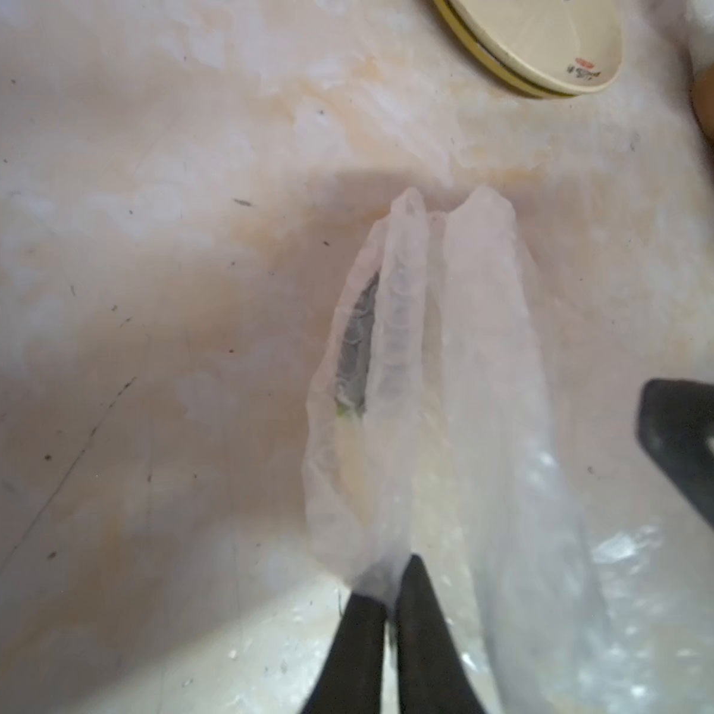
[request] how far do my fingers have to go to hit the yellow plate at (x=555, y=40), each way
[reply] 0.105 meters to the right; 0.138 meters up; 0.244 meters forward
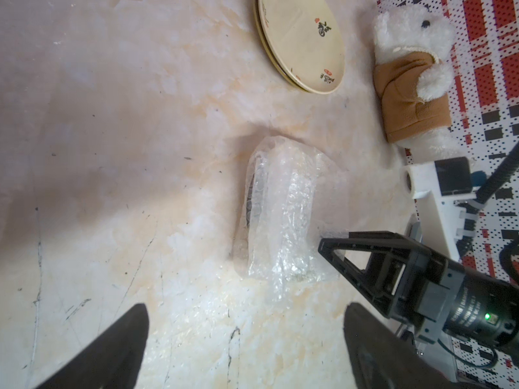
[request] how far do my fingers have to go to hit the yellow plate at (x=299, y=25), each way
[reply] 0.073 meters to the right; 0.143 meters up; 0.290 meters forward
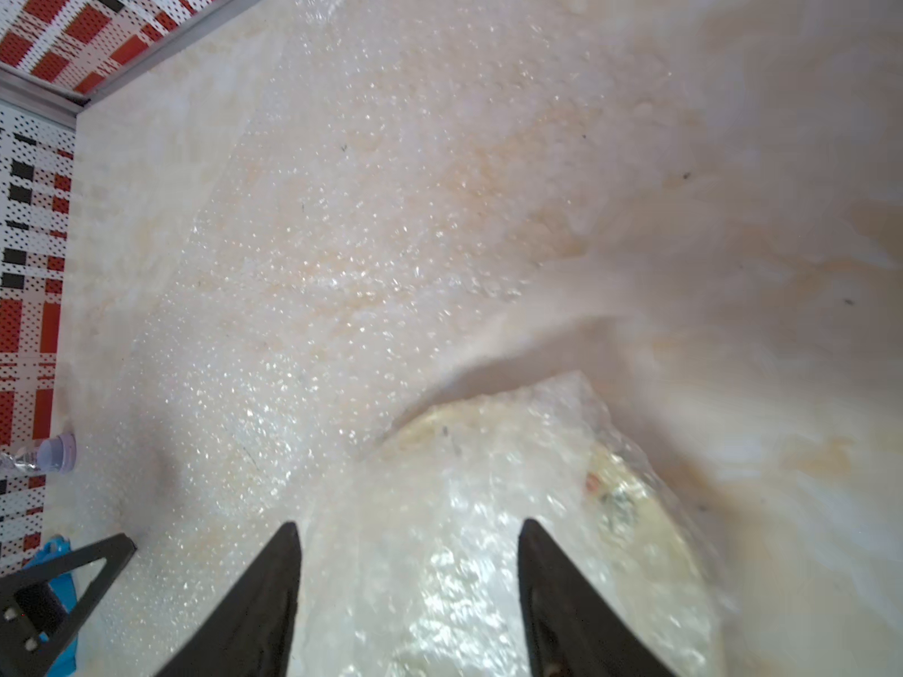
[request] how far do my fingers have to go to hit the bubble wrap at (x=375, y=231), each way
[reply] 0.018 meters to the left; 0.037 meters up; 0.167 meters forward
